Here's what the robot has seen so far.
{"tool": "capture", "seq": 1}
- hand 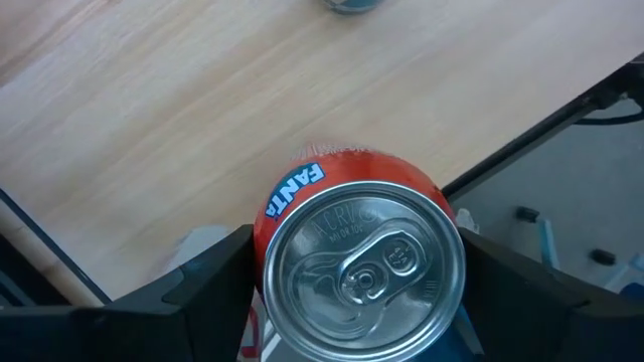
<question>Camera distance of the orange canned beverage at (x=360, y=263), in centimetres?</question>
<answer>8.5</answer>
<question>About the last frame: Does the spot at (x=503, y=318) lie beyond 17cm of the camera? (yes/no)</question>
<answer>No.</answer>
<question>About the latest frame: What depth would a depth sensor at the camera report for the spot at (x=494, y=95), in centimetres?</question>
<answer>20.4</answer>
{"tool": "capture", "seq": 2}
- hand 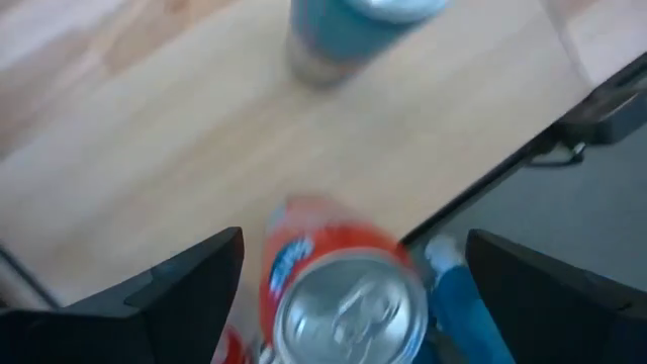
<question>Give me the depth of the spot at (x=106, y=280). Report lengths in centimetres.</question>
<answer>21.3</answer>
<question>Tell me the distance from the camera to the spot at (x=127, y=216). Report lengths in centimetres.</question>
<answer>21.0</answer>
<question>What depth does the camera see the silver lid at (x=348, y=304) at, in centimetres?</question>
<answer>11.0</answer>
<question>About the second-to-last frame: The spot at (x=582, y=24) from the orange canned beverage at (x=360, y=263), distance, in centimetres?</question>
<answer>22.3</answer>
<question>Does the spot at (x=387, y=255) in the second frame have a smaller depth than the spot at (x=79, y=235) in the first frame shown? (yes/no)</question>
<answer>Yes.</answer>
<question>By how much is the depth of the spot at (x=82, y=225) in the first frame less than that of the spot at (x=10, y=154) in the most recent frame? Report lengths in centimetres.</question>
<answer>3.8</answer>
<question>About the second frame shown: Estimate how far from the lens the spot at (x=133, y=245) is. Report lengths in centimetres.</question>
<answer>21.3</answer>
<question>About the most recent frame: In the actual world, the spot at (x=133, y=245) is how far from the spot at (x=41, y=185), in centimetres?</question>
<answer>6.4</answer>
